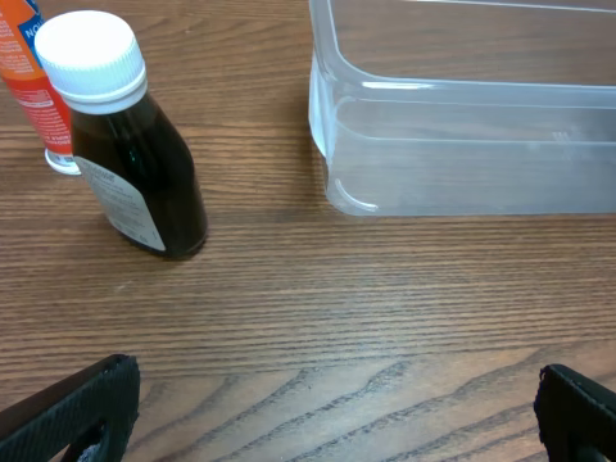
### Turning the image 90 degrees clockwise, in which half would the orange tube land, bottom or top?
top

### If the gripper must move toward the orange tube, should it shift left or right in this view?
left

